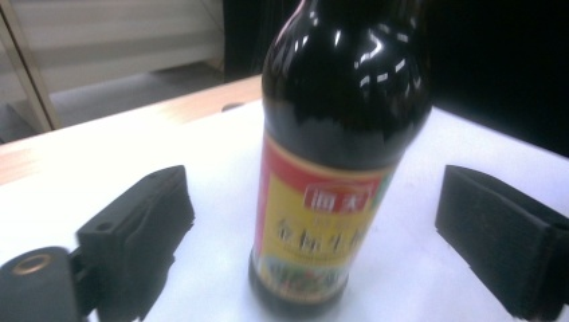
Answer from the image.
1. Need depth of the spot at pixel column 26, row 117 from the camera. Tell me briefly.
Around 134.1cm.
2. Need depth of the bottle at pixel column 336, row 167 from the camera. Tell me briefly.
Around 10.5cm.
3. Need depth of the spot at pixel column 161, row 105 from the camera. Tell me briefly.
Around 41.9cm.
